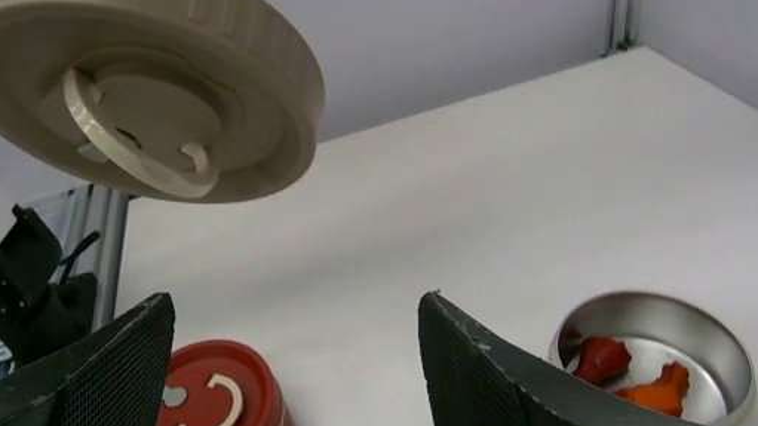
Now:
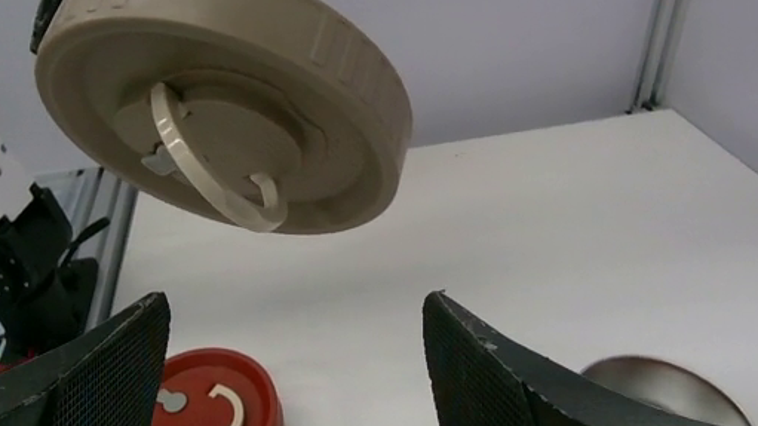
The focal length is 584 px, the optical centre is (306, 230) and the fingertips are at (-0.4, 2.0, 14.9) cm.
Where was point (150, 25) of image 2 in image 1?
[36, 10]
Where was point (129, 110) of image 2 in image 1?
[50, 101]
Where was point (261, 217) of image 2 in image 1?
[185, 181]
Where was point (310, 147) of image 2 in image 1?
[228, 110]
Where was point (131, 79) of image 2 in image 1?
[46, 70]
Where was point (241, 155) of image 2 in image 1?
[164, 128]
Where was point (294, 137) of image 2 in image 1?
[207, 101]
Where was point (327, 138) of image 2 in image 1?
[239, 98]
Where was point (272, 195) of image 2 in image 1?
[203, 162]
